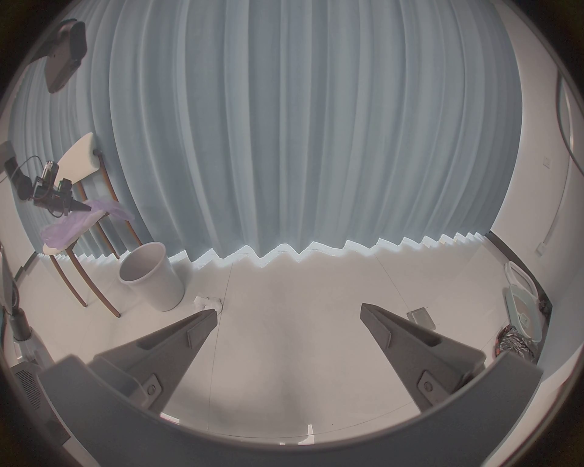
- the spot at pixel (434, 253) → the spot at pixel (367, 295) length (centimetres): 60.0
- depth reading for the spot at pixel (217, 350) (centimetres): 43.7
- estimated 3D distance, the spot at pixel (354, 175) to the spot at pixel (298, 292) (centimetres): 53.3
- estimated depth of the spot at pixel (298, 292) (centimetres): 64.1
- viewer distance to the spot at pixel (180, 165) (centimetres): 53.7
